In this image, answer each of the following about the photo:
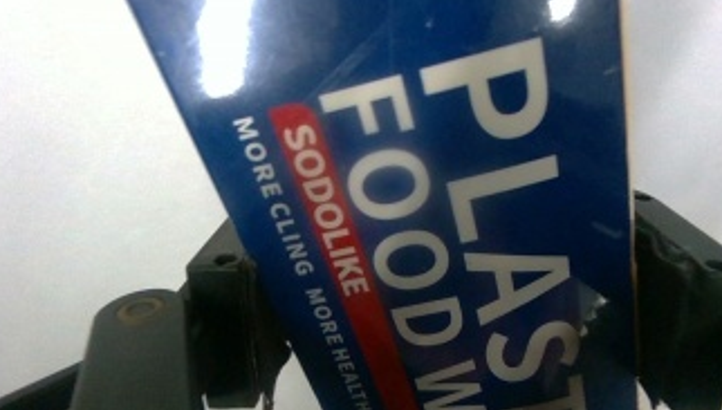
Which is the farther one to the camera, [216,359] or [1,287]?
[1,287]

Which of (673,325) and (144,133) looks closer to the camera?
(673,325)

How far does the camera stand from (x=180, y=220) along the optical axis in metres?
0.122

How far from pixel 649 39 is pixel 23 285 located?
0.163m

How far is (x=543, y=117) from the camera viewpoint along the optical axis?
0.050 metres

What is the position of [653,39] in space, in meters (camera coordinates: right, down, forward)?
(0.065, -0.037, 0.103)

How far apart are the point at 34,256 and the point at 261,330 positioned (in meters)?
0.089

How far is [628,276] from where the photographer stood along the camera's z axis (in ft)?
0.195

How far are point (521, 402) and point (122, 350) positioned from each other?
5.2cm

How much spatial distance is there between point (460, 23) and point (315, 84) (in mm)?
16

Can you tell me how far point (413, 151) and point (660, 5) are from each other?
85 millimetres

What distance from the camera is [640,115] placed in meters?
0.111

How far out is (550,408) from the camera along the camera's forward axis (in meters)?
0.069

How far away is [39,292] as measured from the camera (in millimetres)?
131

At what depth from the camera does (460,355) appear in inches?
2.53

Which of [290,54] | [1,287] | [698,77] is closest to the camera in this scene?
[290,54]

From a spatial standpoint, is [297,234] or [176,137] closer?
[297,234]

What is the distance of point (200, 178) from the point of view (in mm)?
117

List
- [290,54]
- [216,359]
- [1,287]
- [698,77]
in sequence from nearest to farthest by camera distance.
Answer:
1. [290,54]
2. [216,359]
3. [698,77]
4. [1,287]

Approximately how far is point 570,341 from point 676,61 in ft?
0.261

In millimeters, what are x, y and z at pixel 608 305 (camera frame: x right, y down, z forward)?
(32, 13, 61)

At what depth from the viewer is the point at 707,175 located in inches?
4.68

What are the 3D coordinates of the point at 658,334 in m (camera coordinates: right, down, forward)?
(0.041, 0.018, 0.065)
